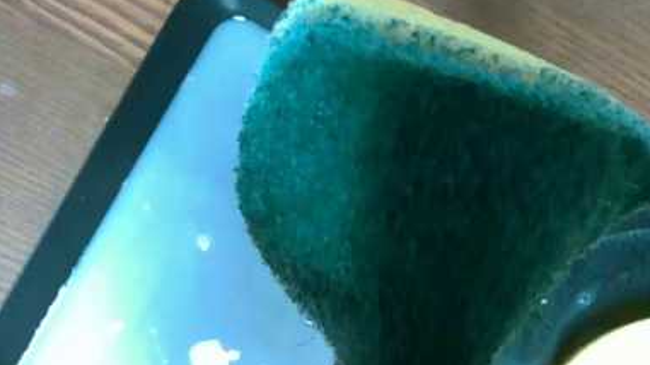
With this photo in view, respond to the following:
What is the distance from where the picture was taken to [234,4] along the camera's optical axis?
30.2 centimetres

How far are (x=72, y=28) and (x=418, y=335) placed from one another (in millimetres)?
317

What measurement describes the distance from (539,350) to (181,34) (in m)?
0.260

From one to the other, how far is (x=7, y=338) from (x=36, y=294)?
2.6 cm

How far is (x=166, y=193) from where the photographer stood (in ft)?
1.072

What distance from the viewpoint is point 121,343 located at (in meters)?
0.332

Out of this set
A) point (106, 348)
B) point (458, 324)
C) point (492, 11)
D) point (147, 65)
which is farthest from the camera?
point (106, 348)

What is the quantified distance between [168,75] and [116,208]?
3.17 inches

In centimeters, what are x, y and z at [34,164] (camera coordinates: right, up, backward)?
(-15.8, 1.0, -33.2)

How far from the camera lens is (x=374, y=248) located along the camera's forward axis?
6.9 centimetres

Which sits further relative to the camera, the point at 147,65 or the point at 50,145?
the point at 50,145

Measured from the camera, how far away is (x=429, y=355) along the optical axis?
69 millimetres

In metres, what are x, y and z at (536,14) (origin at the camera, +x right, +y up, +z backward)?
(0.125, 0.099, -0.309)

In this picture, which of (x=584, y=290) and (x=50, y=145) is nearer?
(x=584, y=290)

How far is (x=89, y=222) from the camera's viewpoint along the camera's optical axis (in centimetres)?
31.8

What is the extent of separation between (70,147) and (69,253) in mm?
58

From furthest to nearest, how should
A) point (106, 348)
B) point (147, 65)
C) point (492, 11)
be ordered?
point (106, 348)
point (492, 11)
point (147, 65)

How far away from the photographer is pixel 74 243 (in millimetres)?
317

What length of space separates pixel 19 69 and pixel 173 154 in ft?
0.313

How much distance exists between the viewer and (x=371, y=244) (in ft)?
0.228

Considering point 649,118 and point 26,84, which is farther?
point 26,84

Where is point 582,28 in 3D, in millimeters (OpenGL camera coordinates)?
(153, 92, -307)

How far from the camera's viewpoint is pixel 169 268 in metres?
0.329
